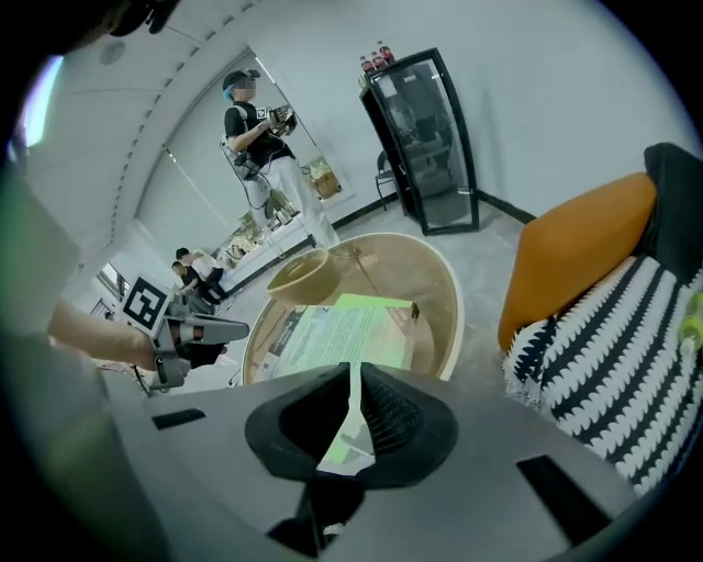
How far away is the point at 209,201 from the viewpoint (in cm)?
178.8

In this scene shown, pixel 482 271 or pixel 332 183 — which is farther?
pixel 332 183

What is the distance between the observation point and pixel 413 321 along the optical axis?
0.20 m

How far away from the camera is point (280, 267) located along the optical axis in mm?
2260

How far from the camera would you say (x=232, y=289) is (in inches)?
103.46

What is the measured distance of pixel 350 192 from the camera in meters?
1.80

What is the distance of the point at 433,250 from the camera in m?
0.34

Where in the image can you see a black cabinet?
(423, 132)

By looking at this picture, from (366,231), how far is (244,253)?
2014 mm

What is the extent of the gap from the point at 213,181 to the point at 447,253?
9.236 ft

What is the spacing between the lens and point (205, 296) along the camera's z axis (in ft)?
8.03

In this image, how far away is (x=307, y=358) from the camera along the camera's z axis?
0.23m

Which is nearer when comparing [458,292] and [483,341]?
[458,292]

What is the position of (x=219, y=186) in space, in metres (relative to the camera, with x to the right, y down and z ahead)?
(-1.833, -1.314, 1.681)

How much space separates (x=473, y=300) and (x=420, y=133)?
873 millimetres

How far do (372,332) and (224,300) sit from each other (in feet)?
11.59

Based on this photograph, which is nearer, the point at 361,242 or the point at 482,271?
the point at 361,242

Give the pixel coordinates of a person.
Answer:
[258,132]

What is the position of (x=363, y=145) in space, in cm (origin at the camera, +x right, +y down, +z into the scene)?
(8.1, -145.7, 145.9)
